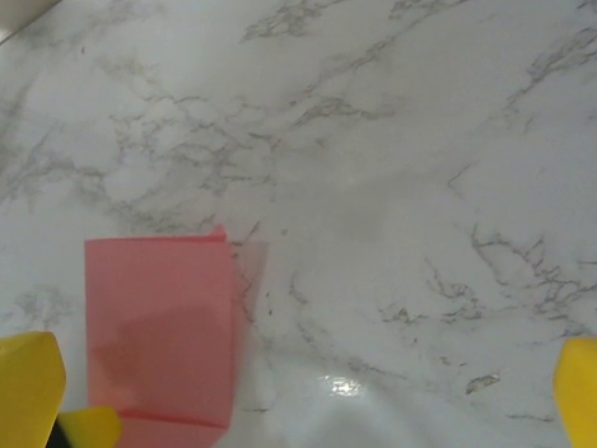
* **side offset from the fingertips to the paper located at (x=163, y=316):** Left: 0.084 m
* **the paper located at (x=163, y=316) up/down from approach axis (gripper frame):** Down: 0.125 m
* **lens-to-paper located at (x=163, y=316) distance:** 0.287 m
